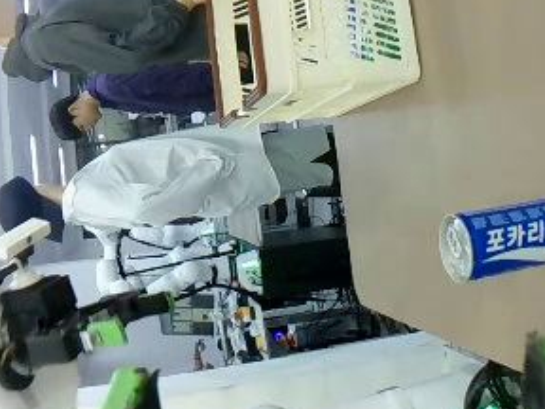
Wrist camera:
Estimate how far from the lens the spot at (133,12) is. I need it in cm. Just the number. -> 194.6
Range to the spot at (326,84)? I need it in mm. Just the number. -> 800
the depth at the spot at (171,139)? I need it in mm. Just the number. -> 2026
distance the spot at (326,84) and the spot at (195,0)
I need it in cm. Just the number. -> 124.9
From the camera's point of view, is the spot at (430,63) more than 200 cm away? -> nope
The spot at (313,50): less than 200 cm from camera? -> yep
